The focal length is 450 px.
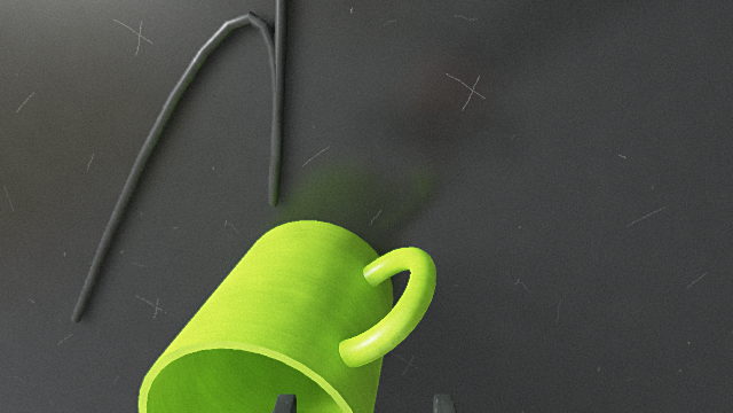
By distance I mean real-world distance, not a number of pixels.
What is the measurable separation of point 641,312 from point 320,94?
0.619ft

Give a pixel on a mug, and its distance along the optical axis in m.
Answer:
(296, 325), 0.156 m

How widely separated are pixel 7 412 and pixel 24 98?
24.9cm

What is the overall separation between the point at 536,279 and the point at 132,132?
21.6 cm

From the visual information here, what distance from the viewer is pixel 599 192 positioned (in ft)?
0.660

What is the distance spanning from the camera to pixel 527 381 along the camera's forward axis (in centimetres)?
24.7

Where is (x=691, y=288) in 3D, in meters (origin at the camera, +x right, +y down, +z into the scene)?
(0.154, 0.039, 0.212)

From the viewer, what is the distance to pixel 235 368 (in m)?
0.222

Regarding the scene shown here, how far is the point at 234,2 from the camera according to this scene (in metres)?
0.195

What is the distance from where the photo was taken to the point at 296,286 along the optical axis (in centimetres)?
17.5

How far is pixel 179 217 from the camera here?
24.2 cm

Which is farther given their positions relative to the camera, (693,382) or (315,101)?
(693,382)

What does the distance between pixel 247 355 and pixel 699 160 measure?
0.229 meters

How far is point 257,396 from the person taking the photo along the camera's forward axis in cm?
22.0

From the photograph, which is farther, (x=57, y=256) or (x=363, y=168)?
(x=57, y=256)

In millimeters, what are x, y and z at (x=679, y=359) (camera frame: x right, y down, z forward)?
(159, 78, 227)

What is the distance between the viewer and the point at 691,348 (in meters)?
0.224

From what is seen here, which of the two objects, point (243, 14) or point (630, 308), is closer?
point (243, 14)
